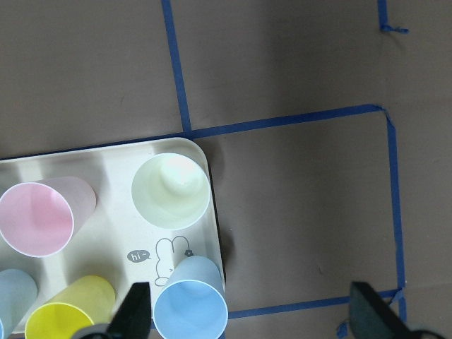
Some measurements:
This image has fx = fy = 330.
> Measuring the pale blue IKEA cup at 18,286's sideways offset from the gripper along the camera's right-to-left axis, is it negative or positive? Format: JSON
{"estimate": "positive"}
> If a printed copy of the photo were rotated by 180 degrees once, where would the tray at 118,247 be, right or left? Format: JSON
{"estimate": "right"}
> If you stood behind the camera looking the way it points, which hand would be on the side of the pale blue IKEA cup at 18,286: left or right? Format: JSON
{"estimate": "left"}
